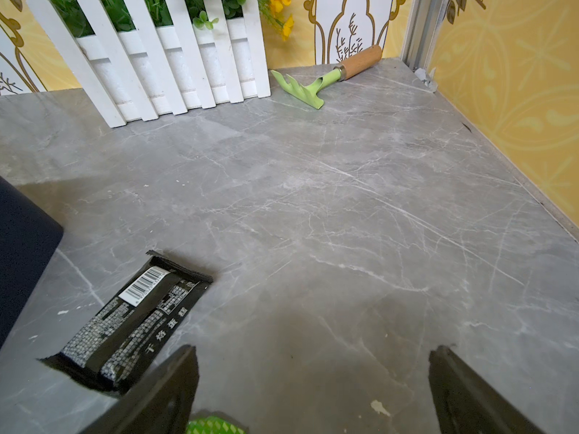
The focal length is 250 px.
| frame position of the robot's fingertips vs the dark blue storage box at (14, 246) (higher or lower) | lower |
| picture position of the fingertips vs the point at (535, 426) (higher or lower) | higher |
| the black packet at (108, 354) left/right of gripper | left |
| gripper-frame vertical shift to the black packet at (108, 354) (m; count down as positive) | 0.03 |
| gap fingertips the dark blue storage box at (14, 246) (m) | 0.21 |
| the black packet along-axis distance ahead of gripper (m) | 0.02 |
